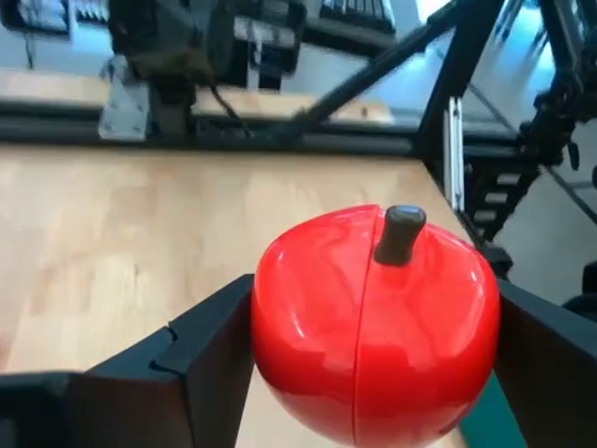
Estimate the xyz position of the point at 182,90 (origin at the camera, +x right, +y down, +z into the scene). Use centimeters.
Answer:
(-13.5, -15.7, 48.9)

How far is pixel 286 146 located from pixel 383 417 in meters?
0.51

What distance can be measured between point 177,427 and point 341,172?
511 mm

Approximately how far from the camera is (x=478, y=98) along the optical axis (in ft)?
9.61

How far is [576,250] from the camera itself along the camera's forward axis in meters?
1.87

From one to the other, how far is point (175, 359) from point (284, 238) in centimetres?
3.7

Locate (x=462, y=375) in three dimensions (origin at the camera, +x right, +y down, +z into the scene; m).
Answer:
(0.031, 0.029, 0.073)

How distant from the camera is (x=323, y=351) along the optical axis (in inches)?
2.90

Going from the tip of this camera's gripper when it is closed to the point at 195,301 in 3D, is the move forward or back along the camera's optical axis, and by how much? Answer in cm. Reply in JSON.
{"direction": "forward", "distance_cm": 27.0}

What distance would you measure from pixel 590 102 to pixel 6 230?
2.513 ft

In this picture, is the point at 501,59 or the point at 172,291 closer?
the point at 172,291

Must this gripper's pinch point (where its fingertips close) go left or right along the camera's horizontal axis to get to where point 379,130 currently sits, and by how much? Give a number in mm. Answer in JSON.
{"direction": "right", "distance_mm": 108}

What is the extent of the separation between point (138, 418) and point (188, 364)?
1.3 cm

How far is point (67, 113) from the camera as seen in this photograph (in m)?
0.53

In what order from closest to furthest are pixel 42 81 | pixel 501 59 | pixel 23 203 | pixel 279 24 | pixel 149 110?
pixel 279 24
pixel 23 203
pixel 149 110
pixel 42 81
pixel 501 59

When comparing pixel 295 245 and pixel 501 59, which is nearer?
pixel 295 245

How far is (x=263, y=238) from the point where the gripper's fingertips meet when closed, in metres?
0.34

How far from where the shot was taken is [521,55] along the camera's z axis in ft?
12.18

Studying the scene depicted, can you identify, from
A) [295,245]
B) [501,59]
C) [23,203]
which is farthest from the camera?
[501,59]

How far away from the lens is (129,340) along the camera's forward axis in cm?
34.3

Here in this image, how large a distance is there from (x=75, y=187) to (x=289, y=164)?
0.25m

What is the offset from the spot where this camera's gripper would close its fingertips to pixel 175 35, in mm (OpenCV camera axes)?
(-87, -122, 117)

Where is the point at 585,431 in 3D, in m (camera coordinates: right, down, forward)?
(0.050, 0.036, 0.065)

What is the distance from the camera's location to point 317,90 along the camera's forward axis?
0.74 metres

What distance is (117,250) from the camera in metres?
0.41

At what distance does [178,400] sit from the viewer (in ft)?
0.21

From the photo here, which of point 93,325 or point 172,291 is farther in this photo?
point 172,291
